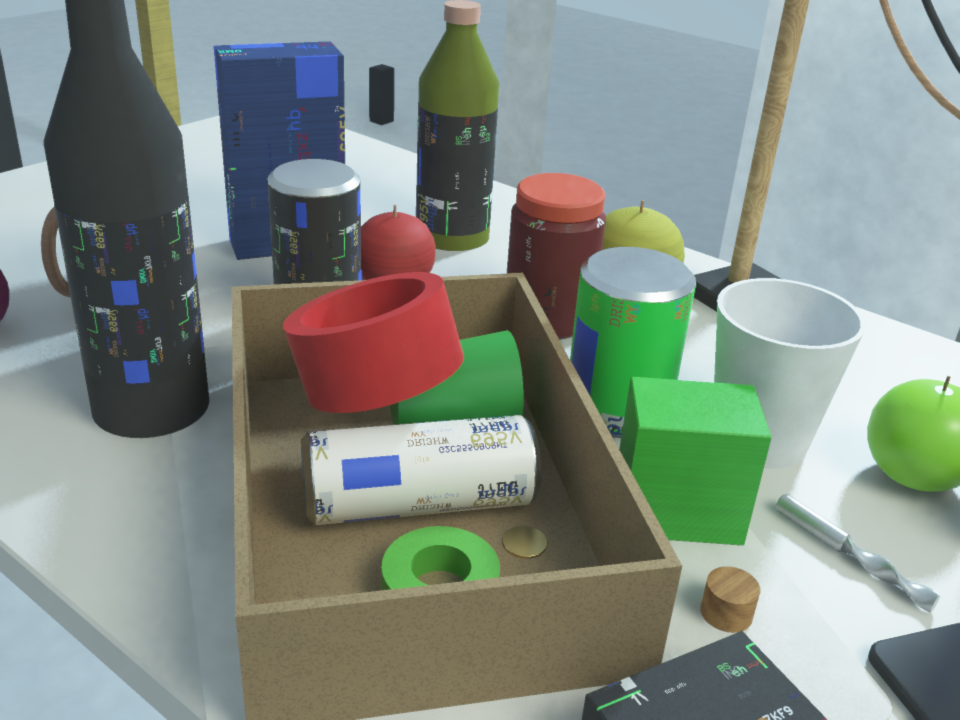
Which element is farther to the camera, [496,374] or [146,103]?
[496,374]

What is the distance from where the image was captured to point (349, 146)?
1.127 meters

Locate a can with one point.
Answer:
(315, 222)

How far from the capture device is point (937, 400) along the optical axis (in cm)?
61.5

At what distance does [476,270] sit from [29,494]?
0.419m

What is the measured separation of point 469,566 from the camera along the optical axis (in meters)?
0.537

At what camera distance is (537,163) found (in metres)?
2.981

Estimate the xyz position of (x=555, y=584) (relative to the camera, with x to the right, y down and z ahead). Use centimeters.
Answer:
(3.4, 10.1, 45.1)

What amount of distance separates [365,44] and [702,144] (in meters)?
1.775

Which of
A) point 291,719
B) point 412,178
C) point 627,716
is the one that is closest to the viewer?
point 627,716

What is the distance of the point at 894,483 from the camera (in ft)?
2.134

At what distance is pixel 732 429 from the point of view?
1.808 feet

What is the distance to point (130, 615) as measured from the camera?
519mm

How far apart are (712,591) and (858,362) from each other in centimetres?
32.9

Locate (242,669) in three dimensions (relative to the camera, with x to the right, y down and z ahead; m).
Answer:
(-0.103, 0.135, 0.438)

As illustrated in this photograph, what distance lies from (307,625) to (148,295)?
0.256m

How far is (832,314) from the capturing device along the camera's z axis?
65.6 cm

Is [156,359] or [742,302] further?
[742,302]
